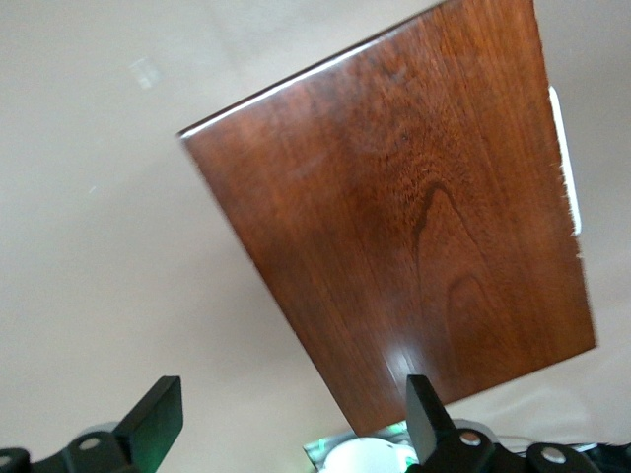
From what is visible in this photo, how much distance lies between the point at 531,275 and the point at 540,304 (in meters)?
0.033

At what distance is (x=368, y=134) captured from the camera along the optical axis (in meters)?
0.276

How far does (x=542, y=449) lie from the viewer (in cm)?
9.8

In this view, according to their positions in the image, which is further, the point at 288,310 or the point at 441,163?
the point at 288,310

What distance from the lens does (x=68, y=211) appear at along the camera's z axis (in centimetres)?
49.6

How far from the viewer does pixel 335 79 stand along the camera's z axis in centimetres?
26.1

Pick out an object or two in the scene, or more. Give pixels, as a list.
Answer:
- handle [564,159]

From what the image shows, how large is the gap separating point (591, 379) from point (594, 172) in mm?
387

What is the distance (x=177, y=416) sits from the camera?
5.83 inches

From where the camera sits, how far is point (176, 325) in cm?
57.2

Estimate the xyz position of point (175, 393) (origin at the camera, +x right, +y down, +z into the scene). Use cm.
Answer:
(-5.5, 5.8, 14.4)

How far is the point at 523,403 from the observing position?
686 millimetres

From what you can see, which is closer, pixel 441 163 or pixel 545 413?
pixel 441 163

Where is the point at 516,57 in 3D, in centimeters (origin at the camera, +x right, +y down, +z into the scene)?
(13.7, -12.7, 26.2)

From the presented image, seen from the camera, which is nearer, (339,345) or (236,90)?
(339,345)

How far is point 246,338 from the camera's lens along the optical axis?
1.933 ft

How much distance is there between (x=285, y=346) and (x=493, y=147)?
17.09 inches

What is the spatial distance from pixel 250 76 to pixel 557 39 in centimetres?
36.9
